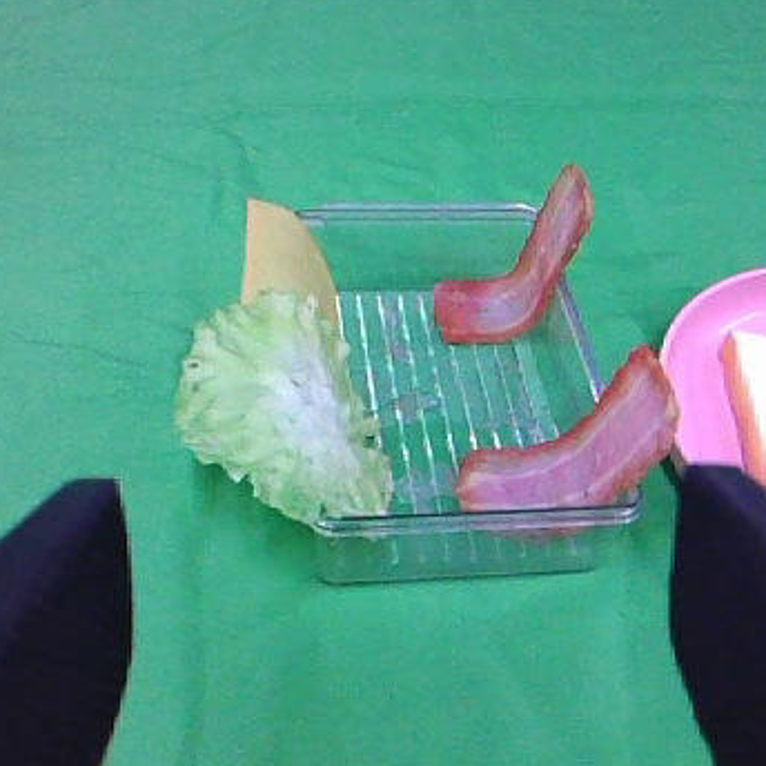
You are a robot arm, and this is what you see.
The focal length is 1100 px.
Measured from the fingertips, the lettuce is 326 mm away.
